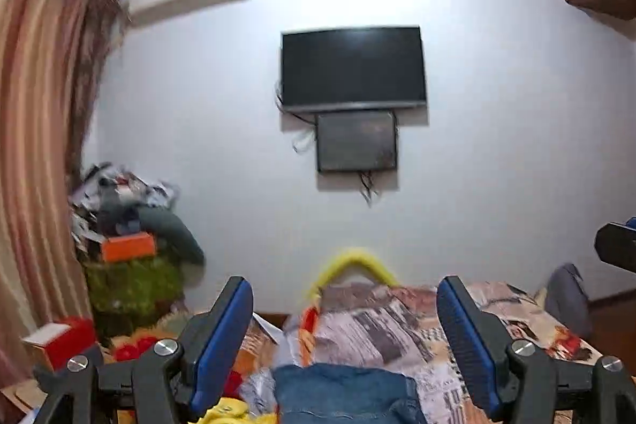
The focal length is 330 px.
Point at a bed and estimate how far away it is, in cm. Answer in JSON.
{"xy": [521, 324], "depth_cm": 76.6}
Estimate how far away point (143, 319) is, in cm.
132.5
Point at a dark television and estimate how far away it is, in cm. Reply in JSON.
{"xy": [353, 66], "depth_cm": 154.5}
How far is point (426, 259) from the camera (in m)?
1.683
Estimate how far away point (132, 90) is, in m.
1.684
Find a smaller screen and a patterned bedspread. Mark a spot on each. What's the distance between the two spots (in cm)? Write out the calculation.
Smaller screen: at (358, 141), depth ≈ 157.2 cm
Patterned bedspread: at (452, 415), depth ≈ 47.6 cm
Offset in the image plane ≈ 67.7 cm
Depth offset = 157.2 - 47.6 = 109.6 cm
Distance = √(offset in the image plane² + depth offset²) = √(67.7² + 109.6²) = 128.8 cm
